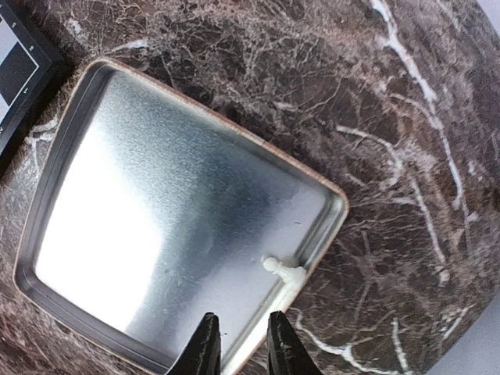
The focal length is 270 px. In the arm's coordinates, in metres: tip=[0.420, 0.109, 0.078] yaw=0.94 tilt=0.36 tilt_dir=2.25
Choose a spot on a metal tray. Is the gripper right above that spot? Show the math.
Metal tray: at (162, 202)
Going straight down, the gripper lands at: (234, 264)
Gap right in the picture ≈ -0.041 m
Gap up in the picture ≈ 0.039 m
Picture right, in the arm's axes = (cos(yaw), sin(yaw)) = (cos(0.94), sin(0.94)) = (0.590, 0.808)
Picture up, in the arm's axes = (-sin(yaw), cos(yaw)) = (-0.808, 0.590)
Move = gap right × picture right + gap up × picture up = -0.041 × (0.590, 0.808) + 0.039 × (-0.808, 0.590) = (-0.056, -0.010) m
New position = tip + move = (0.420, 0.109) + (-0.056, -0.010) = (0.364, 0.099) m
Length of the move = √((-0.056)² + (-0.010)²) = 0.057 m
Lined up (within 0.02 m)? 0.057 ≥ 0.02, so no
